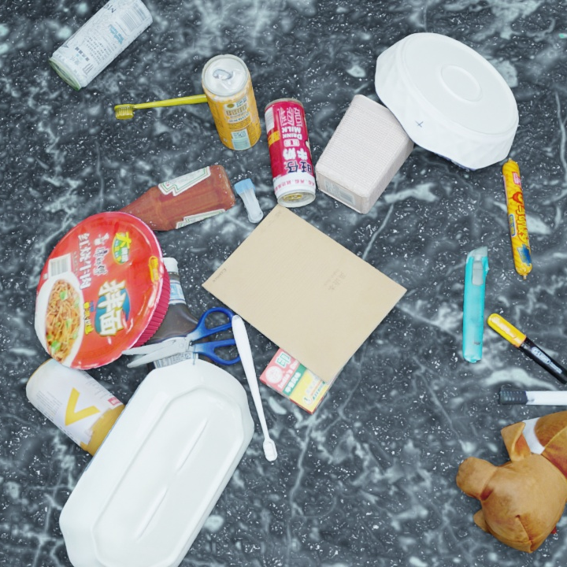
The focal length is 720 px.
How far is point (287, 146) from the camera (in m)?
0.91
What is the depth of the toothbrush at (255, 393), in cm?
87.0
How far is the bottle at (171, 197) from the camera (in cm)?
92.4
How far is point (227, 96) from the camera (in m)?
0.88
